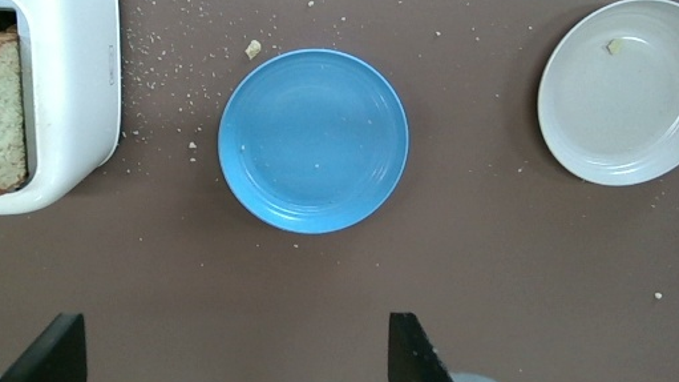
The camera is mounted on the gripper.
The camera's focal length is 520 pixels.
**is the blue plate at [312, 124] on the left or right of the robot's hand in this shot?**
right

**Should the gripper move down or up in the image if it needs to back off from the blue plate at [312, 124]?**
down

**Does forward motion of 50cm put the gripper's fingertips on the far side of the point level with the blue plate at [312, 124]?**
yes

